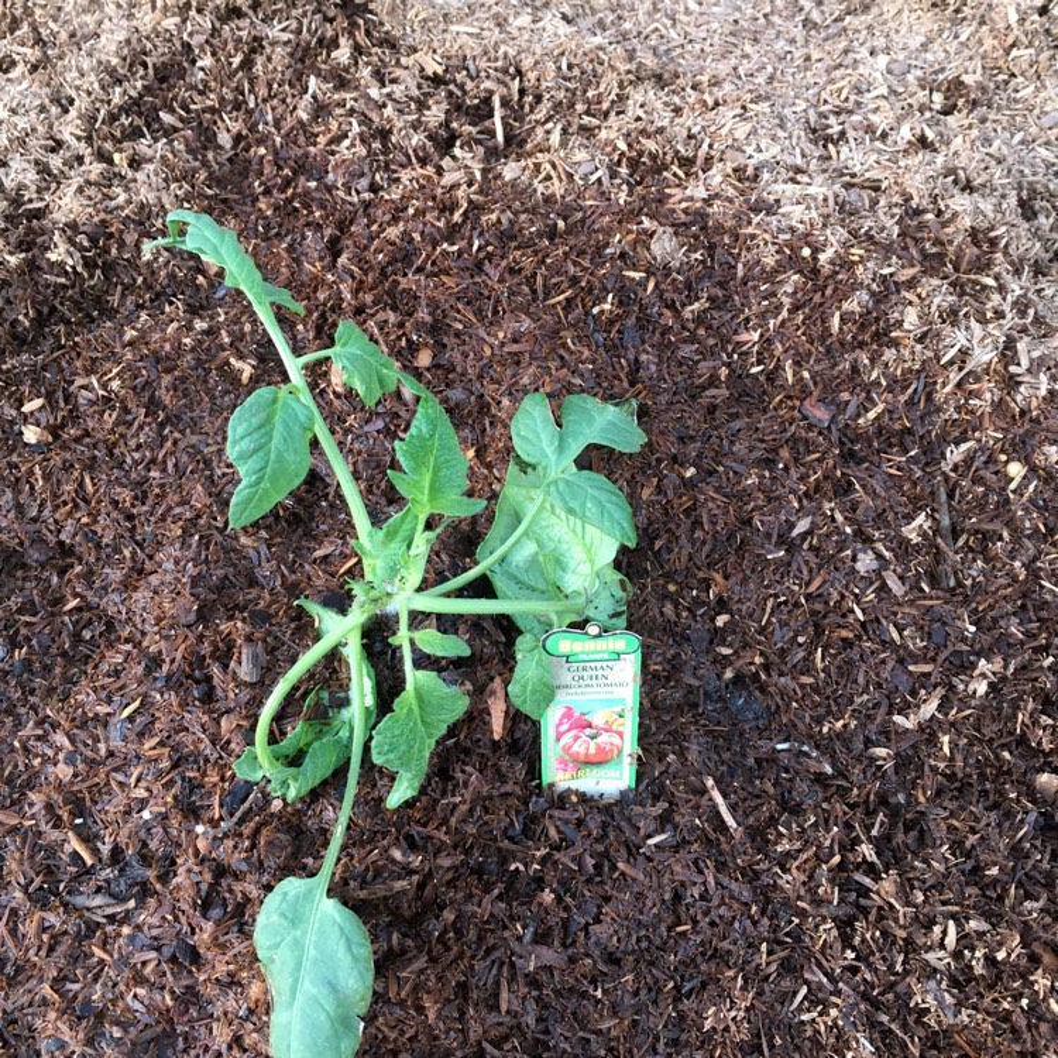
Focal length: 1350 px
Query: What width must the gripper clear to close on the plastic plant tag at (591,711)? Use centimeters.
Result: I'd put it at 4.7 centimeters.
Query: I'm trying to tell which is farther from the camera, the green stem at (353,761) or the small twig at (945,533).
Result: The small twig is further away.
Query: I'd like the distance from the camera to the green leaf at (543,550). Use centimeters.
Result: Somewhere near 74.4 centimeters.
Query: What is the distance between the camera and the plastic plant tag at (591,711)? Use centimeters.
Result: Estimated at 71.0 centimeters.
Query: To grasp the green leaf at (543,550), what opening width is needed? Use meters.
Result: Around 0.062 meters, I'd say.
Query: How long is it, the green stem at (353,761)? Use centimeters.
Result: That's around 13.1 centimeters.
